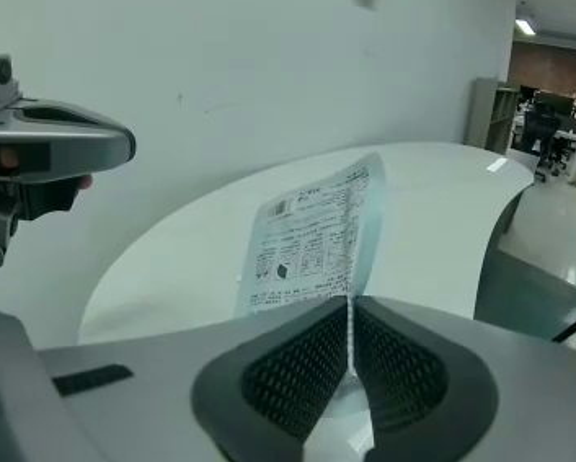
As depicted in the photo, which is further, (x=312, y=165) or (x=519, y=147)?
(x=519, y=147)

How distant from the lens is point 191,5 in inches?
15.20

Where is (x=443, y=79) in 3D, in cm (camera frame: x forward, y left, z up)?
(87.5, -72.5, 71.8)

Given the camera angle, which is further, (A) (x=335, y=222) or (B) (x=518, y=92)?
(B) (x=518, y=92)

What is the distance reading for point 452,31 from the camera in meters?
0.746

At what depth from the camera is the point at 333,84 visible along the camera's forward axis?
0.641 meters

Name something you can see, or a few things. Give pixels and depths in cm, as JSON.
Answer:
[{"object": "makeup packet", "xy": [315, 234], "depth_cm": 14.8}]

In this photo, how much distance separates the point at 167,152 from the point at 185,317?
37.9 centimetres

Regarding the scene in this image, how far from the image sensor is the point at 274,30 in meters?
0.487

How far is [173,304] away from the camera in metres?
0.339

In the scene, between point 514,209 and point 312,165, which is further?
point 514,209

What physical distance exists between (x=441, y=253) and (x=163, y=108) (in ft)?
2.009

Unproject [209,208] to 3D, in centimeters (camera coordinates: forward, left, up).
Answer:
(52.7, 16.4, 4.4)

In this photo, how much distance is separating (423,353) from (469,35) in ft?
5.199

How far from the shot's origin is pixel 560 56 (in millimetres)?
1895

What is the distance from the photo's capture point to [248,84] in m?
0.538

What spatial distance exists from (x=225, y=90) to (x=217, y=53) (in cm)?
8.8

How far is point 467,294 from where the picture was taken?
0.941 feet
